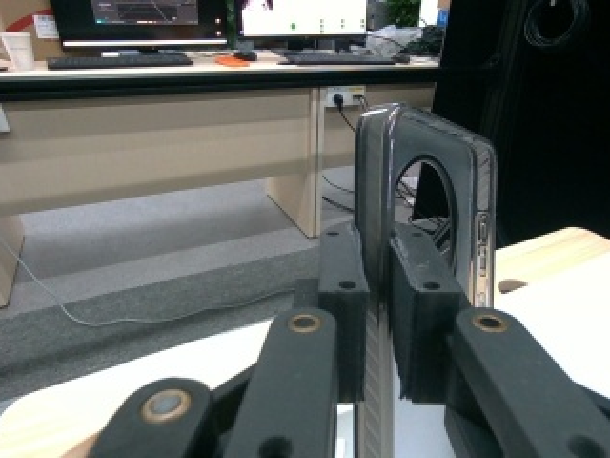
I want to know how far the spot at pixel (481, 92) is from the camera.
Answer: 1.37 meters
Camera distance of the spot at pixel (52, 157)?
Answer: 1.38 meters
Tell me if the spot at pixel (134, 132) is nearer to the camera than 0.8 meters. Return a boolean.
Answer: False
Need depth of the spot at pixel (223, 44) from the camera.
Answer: 1.76 meters
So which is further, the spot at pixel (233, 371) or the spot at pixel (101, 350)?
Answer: The spot at pixel (101, 350)
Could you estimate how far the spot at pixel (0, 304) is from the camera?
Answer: 1.52 meters
